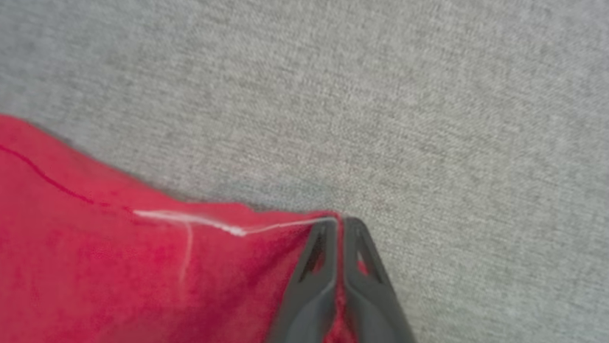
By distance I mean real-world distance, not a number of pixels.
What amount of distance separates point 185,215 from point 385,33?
0.076m

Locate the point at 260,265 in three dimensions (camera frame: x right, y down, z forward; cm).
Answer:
(-1.1, 2.4, 9.3)

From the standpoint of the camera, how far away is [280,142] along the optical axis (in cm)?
10.2

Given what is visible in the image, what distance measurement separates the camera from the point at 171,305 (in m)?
0.093

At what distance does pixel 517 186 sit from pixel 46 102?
0.440 feet

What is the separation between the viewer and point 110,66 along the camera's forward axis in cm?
10.3

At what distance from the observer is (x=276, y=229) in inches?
3.70

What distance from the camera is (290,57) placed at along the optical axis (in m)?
0.105

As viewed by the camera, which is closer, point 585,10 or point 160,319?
point 160,319

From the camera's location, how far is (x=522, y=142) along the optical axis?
4.12 inches

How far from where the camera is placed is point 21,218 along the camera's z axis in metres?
0.094

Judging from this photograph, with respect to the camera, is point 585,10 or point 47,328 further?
point 585,10

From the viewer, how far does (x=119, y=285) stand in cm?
9.3

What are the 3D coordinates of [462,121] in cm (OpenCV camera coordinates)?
(4.6, -1.5, 10.5)

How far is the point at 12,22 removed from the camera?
10.4 cm

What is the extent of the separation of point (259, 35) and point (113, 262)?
0.072 m

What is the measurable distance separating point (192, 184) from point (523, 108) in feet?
0.324

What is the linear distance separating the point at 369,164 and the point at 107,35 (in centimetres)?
8.1

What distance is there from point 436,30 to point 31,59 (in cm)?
11.5

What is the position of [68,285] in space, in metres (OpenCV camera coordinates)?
(-0.060, 0.029, 0.093)
